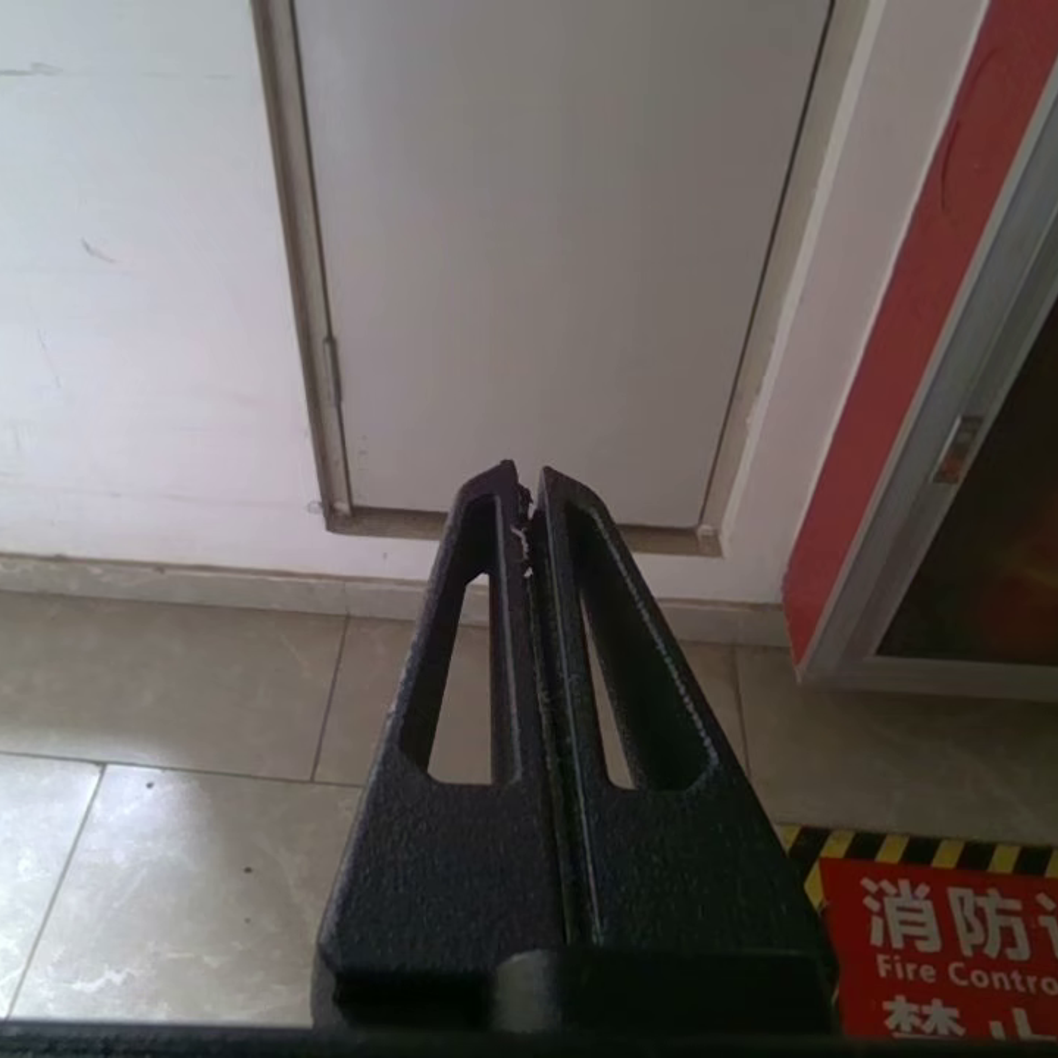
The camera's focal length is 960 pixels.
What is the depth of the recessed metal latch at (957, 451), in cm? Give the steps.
Actual size ~ 7.8 cm
Endpoints: (944, 484), (973, 414)
Size in pixels = sqrt((973 - 944)**2 + (484 - 414)**2) = 76 px
Distance = focal length * actual size / size in pixels = 960 * 7.8 / 76 = 98.5 cm
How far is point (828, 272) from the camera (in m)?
1.016
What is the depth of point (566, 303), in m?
1.114
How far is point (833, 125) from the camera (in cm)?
93.5
